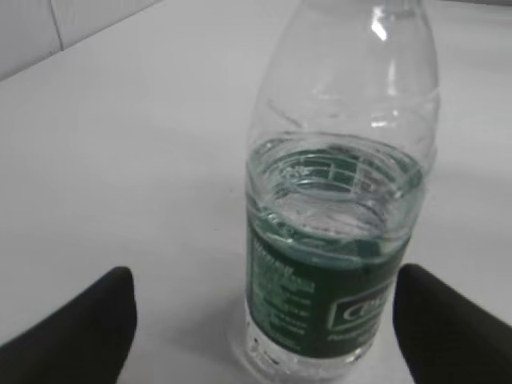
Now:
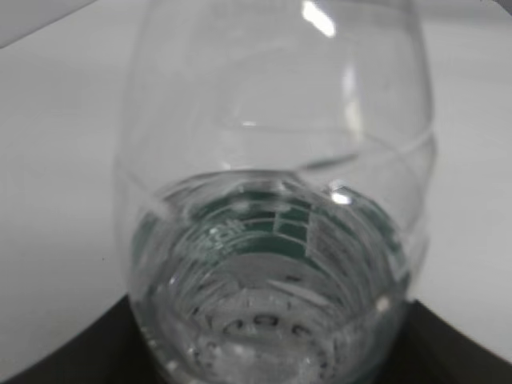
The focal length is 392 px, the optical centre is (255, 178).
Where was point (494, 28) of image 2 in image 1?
out of view
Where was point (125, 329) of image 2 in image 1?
on the gripper
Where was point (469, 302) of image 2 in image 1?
[479, 271]
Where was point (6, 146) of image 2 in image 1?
[109, 116]
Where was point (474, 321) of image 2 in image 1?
[481, 284]
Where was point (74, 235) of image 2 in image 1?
[164, 187]
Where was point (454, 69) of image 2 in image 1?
[500, 84]
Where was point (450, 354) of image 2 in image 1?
on the gripper
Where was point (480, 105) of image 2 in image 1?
out of view
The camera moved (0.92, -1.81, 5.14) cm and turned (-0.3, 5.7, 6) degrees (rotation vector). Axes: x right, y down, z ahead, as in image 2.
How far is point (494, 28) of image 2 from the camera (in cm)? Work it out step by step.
Same point in image 1: out of view, so can't triangulate
Depth ≈ 45.7 cm
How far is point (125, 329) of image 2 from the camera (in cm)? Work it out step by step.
Same point in image 1: it moves with the camera, so can't triangulate
Depth ≈ 8.4 cm
